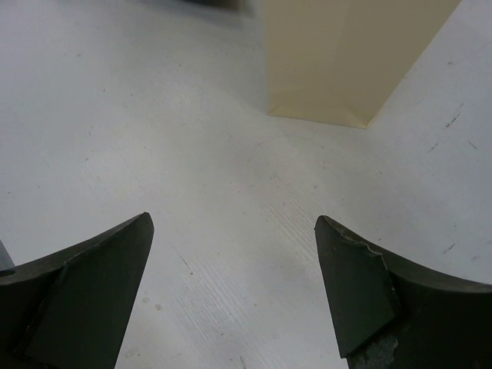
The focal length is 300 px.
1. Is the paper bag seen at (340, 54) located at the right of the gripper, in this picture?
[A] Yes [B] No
A
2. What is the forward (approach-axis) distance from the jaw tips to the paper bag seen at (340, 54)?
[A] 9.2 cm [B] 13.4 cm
B
